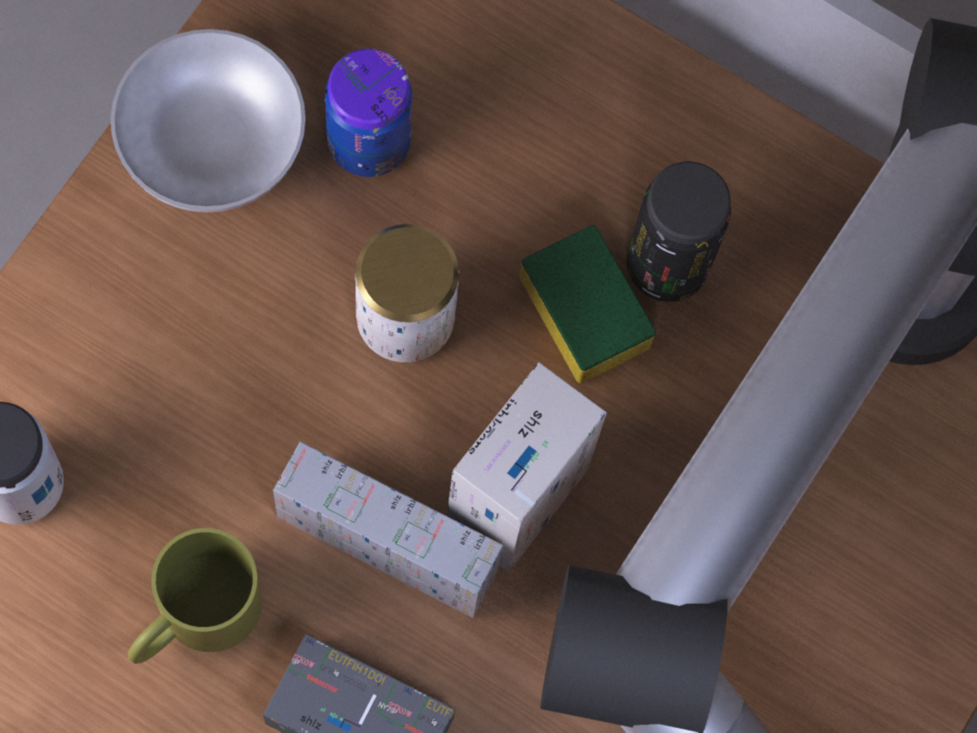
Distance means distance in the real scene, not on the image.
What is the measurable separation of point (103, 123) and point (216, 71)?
0.83 m

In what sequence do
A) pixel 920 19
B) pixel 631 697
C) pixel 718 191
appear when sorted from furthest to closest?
pixel 920 19 → pixel 718 191 → pixel 631 697

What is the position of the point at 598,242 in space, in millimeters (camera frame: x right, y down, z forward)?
(83, -93, 1909)

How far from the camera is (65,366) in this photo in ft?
6.25

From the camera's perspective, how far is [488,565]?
1788 millimetres

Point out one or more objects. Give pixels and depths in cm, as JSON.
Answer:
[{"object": "can", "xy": [406, 292], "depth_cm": 181.8}, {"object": "jar", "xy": [369, 112], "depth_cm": 185.4}]

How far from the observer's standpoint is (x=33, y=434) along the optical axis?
1764mm

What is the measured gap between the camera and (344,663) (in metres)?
1.80

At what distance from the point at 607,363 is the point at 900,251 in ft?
0.97

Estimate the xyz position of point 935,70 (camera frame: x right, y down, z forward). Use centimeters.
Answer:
(29.7, -19.7, 169.6)

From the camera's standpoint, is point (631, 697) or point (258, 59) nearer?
point (631, 697)

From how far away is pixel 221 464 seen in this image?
1.89 meters

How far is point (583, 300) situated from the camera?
1.90m

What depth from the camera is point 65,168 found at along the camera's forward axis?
108.32 inches

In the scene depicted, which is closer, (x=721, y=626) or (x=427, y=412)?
(x=721, y=626)

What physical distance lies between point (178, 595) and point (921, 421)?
569 millimetres

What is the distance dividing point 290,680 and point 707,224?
0.44 m

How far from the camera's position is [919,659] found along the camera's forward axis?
1.87m
